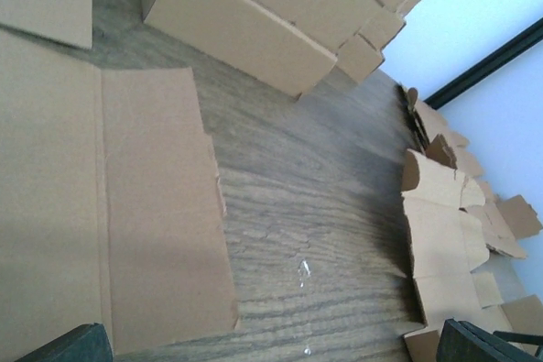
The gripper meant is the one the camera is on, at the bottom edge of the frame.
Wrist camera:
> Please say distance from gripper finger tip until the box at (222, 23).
Approximately 11.2 in
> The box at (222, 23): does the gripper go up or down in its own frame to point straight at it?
Up
